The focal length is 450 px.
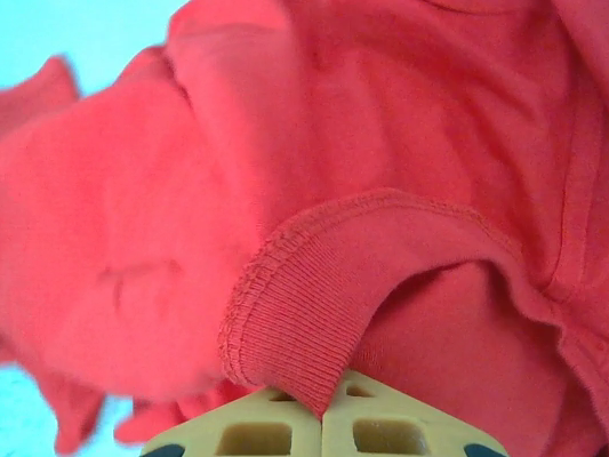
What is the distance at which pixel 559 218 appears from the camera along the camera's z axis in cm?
18.5

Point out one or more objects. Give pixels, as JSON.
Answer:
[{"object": "ribbed collar band", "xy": [302, 302]}]

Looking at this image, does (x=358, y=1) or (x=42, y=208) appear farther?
(x=42, y=208)

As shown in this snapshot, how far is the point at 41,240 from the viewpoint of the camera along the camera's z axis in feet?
0.964

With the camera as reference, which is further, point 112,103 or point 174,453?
point 112,103

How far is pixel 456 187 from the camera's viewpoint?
19.4cm

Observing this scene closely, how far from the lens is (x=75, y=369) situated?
0.282 meters

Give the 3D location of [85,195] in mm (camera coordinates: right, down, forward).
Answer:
(-134, -20, 279)

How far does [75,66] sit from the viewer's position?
36.4 centimetres

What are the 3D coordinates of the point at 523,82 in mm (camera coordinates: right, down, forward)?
(97, -64, 194)

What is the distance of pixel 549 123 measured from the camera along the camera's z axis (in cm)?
19.1

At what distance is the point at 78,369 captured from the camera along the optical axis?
281 mm

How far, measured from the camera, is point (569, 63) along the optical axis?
0.191 meters

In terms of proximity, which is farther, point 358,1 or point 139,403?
point 139,403

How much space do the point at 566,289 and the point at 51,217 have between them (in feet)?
0.948

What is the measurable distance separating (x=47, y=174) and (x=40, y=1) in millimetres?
206

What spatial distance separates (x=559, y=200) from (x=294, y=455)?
17.2 centimetres

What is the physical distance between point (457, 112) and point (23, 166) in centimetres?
26.4
